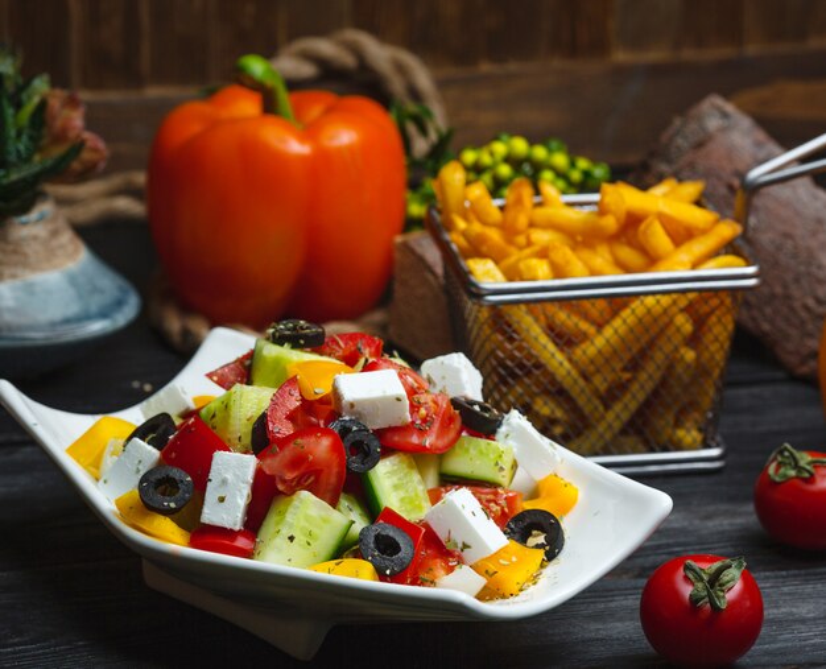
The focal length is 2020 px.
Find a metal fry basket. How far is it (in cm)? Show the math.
Location: (604, 356)
Edges: (451, 309), (721, 388)
Apparent size = sqrt((721 - 451)**2 + (388 - 309)**2) = 281 px
Physical size ~ 9.8 cm
Distance from the camera = focal length * physical size / apparent size = 2020 * 9.8 / 281 = 70.4 cm
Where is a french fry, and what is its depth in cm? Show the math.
Location: (636, 388)
Edges: (585, 454), (689, 318)
Apparent size = sqrt((689 - 585)**2 + (454 - 318)**2) = 171 px
Physical size ~ 6.0 cm
Distance from the camera = focal length * physical size / apparent size = 2020 * 6.0 / 171 = 70.9 cm
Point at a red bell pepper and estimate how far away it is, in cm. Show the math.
Location: (277, 202)
Edges: (148, 199), (404, 205)
Apparent size = sqrt((404 - 148)**2 + (205 - 199)**2) = 256 px
Physical size ~ 10.7 cm
Distance from the camera = focal length * physical size / apparent size = 2020 * 10.7 / 256 = 84.4 cm
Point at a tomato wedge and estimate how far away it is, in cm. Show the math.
Location: (488, 500)
Edges: (430, 488), (521, 508)
Apparent size = sqrt((521 - 430)**2 + (508 - 488)**2) = 93 px
Physical size ~ 2.8 cm
Distance from the camera = focal length * physical size / apparent size = 2020 * 2.8 / 93 = 60.8 cm
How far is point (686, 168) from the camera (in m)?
0.862
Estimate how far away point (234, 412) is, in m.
0.598
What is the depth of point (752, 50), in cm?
113.0
